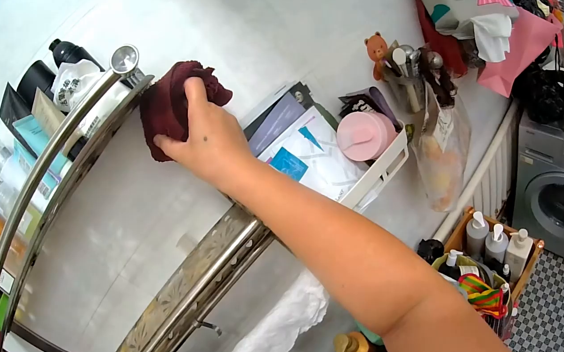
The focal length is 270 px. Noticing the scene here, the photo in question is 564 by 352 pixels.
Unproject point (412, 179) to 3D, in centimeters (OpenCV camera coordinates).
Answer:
(32.0, 0.3, 62.1)

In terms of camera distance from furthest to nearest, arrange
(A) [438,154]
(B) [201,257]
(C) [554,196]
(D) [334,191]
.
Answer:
(C) [554,196] > (A) [438,154] > (D) [334,191] > (B) [201,257]

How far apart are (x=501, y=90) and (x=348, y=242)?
69.2cm

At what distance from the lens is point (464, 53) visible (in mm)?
515

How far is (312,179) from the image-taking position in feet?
1.309

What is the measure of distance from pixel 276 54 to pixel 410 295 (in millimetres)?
376

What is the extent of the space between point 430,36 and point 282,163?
1.579 feet

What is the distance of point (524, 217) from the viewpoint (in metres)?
1.014

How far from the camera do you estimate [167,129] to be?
0.798ft

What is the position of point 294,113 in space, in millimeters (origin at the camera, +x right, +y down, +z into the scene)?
(17, -99, 423)

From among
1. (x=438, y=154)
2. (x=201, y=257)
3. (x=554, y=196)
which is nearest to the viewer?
(x=201, y=257)

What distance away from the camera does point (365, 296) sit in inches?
7.35

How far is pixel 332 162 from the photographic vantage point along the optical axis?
41.1 centimetres

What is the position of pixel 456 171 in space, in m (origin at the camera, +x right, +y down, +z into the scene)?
(0.380, -0.022, 0.517)

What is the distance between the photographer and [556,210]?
2.604 ft

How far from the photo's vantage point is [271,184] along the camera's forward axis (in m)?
0.231

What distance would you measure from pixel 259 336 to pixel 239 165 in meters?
0.246

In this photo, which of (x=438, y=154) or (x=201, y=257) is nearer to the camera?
(x=201, y=257)

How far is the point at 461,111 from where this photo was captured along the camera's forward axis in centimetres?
58.1

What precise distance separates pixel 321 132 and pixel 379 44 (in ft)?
0.833

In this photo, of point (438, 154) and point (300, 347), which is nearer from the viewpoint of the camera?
point (438, 154)

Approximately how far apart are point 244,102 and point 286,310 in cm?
30.4

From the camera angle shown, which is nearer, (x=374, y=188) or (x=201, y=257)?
(x=201, y=257)
